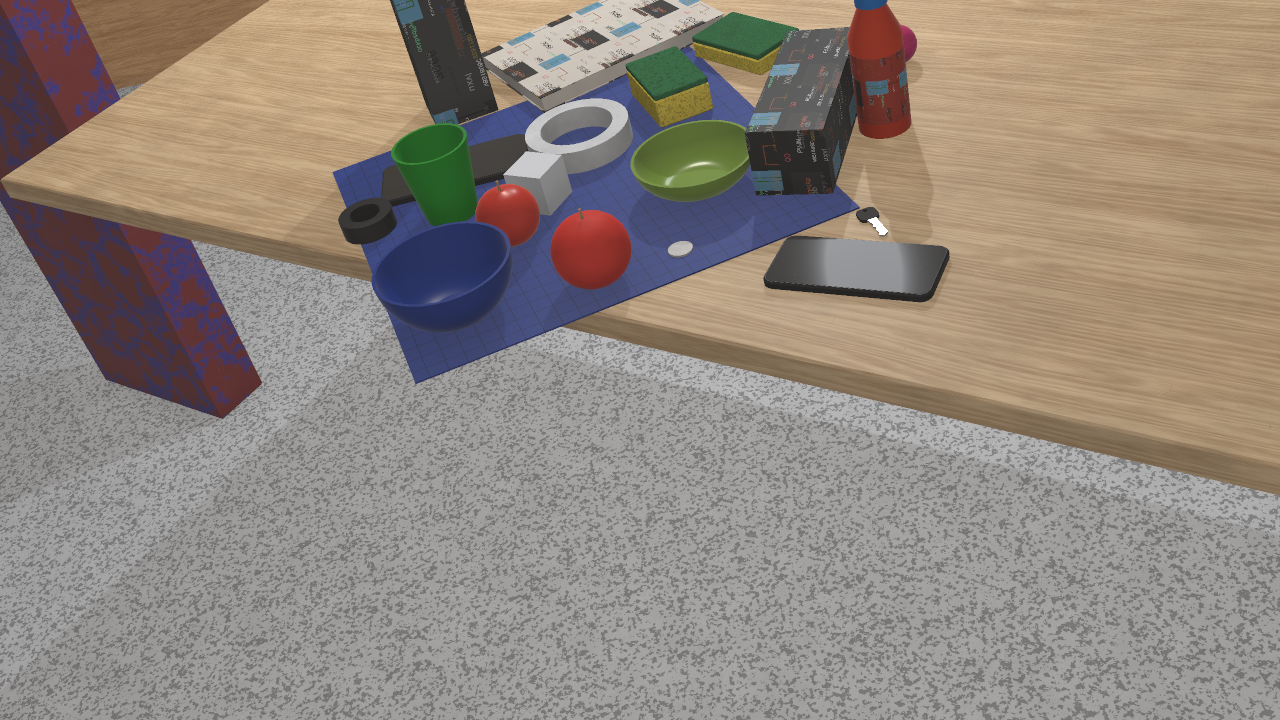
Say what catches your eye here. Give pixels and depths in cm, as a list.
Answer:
- key [872,219]: 119.7 cm
- bowl [445,276]: 124.9 cm

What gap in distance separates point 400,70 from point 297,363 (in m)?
1.142

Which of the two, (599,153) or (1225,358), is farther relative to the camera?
(599,153)

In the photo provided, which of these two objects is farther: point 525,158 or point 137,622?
point 137,622

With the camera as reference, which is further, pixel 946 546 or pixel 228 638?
pixel 228 638

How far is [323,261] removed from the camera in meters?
1.371

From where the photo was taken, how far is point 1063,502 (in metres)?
1.981

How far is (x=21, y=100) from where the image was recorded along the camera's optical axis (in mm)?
2215

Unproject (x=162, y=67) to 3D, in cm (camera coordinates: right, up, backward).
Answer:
(-137.0, 83.9, -392.1)

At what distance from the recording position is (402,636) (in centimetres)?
205.2

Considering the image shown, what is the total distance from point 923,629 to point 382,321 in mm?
1324

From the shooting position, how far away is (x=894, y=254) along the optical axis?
114.0cm

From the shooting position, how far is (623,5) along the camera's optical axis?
1617mm

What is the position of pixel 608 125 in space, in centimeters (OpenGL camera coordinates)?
(-3.3, 24.5, -142.5)

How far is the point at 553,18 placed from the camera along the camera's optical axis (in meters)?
1.680

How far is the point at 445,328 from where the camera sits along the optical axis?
1.171m

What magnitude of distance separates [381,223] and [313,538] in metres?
1.056

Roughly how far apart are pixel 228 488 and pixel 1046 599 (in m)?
1.400
